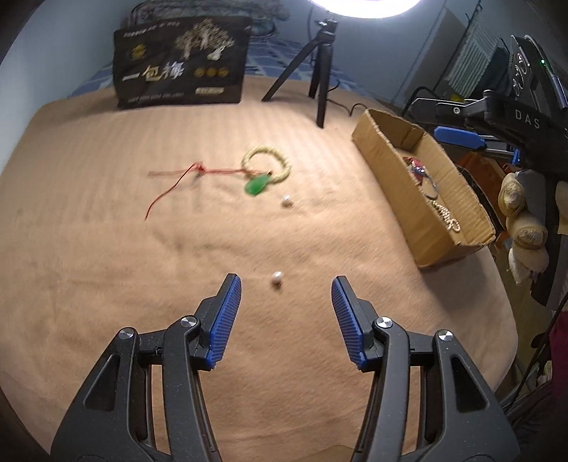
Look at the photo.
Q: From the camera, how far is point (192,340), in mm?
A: About 70 millimetres
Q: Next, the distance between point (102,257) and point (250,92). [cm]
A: About 38.8 centimetres
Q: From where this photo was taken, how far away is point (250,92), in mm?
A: About 379 millimetres
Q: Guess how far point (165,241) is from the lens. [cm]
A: About 17.4 centimetres
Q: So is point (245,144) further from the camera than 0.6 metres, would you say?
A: Nope
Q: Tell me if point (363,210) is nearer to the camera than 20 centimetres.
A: Nope
